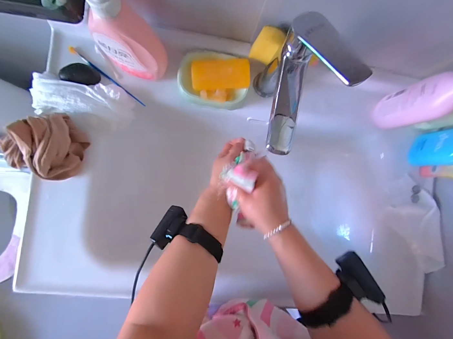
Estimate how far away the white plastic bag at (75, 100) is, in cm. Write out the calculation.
Endpoints: (31, 95), (134, 112)
Real size ≈ 18.3 cm
Apparent size = sqrt((134 - 31)^2 + (112 - 95)^2) = 104 px
Focal length ≈ 220 px
Distance from the camera = focal length * real size / apparent size = 220 * 18.3 / 104 = 38.7 cm
